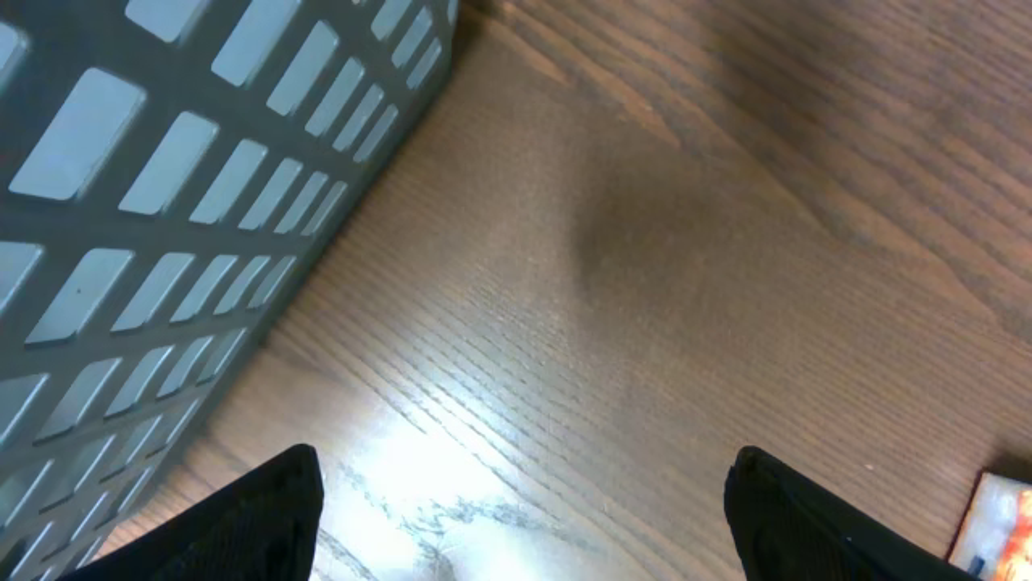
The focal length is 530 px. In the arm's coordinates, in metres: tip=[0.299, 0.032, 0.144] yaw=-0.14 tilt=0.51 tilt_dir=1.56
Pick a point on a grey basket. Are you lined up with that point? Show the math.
Grey basket: at (210, 115)
Going straight down, the gripper lands at: (538, 377)
Error right in the image: about -0.072 m
Error up in the image: about 0.074 m
Image right, in the arm's axes = (cos(yaw), sin(yaw)) = (cos(-0.14), sin(-0.14)) = (0.990, -0.140)
Image up, in the arm's axes = (-sin(yaw), cos(yaw)) = (0.140, 0.990)
Move = error right * image right + error up * image up = -0.072 * (0.990, -0.140) + 0.074 * (0.140, 0.990) = (-0.061, 0.083) m
New position = tip + move = (0.299, 0.032) + (-0.061, 0.083) = (0.238, 0.115) m
Length of the move = sqrt((-0.061)^2 + 0.083^2) = 0.103 m
Lined up (within 0.02 m)? 0.103 >= 0.02, so no
